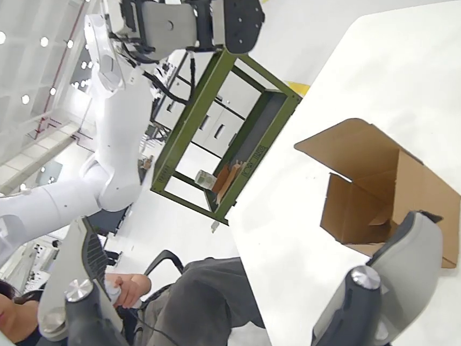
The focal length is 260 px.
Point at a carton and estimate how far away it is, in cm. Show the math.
Pixel: (378, 182)
Edge pixels: (345, 245), (413, 155)
Apparent size = √((413 - 345)² + (245 - 155)²) = 113 px
Real size ≈ 12.0 cm
Depth = focal length × real size / apparent size = 260 × 12.0 / 113 = 27.6 cm
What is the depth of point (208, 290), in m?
0.71
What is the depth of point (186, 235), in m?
2.75
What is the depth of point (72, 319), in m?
0.07
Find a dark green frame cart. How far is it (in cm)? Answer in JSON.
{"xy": [275, 105], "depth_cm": 105.9}
